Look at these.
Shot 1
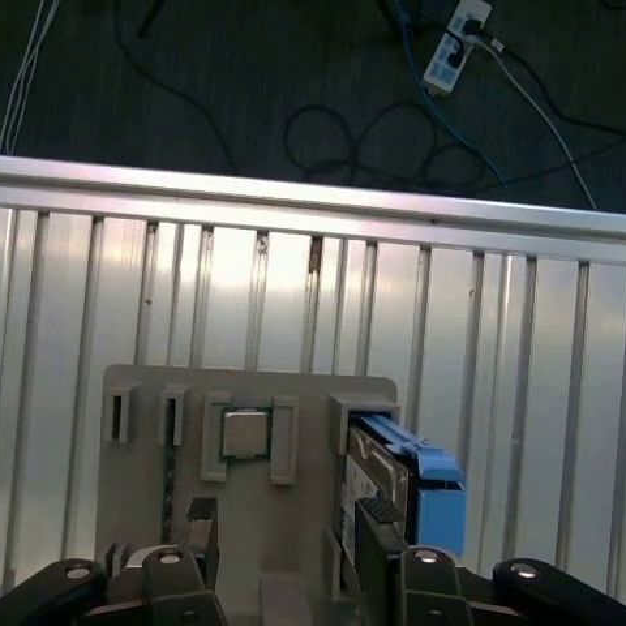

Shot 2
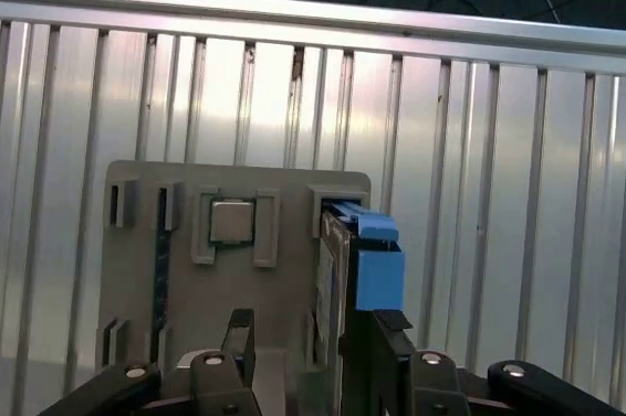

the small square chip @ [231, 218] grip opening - 3.2 centimeters
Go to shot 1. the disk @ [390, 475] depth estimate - 24.2 centimeters
